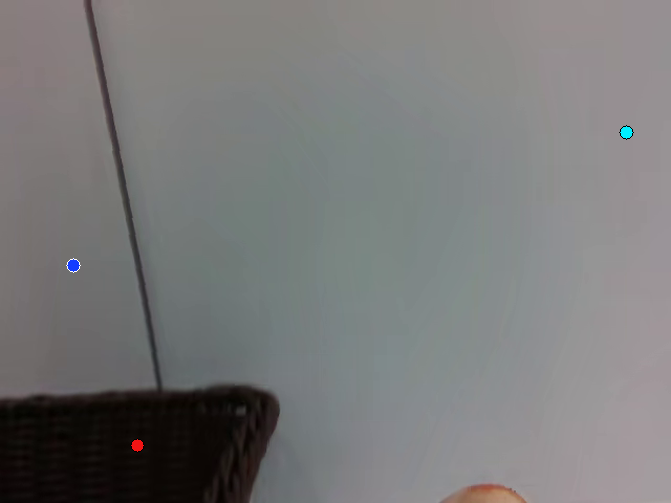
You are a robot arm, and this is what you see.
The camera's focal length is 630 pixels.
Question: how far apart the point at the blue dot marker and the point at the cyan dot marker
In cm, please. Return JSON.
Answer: {"value_cm": 30.4}

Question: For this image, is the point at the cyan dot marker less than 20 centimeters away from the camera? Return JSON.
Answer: {"value": false}

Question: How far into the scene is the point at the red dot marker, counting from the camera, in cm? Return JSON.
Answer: {"value_cm": 35.6}

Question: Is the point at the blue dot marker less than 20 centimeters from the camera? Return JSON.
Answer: {"value": false}

